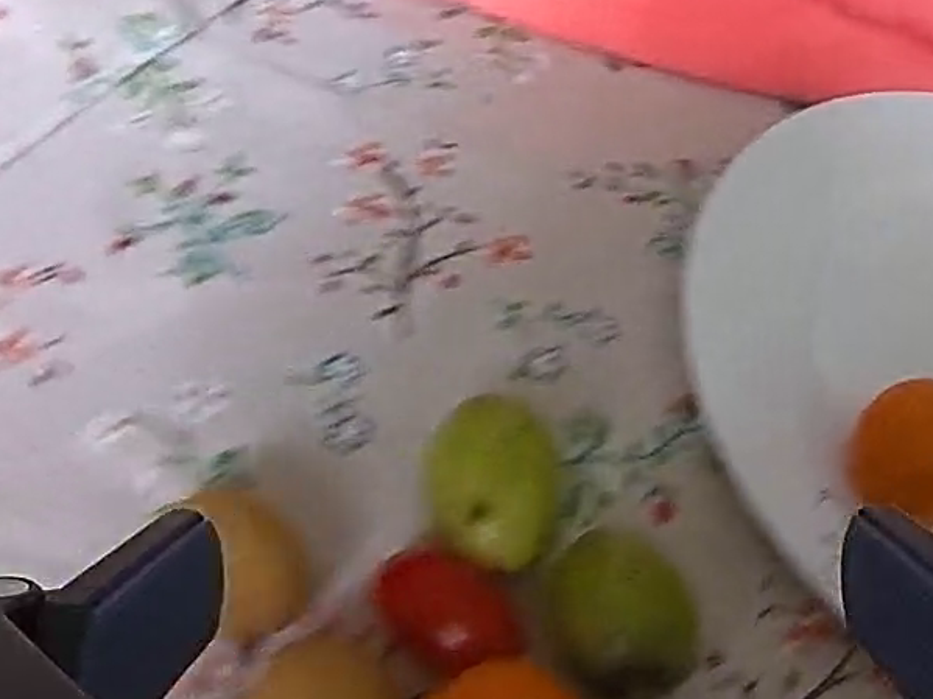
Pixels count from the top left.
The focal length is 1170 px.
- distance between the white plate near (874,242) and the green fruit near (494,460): 5.5 inches
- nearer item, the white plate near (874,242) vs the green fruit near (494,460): The green fruit
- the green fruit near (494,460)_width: 1.0 inches
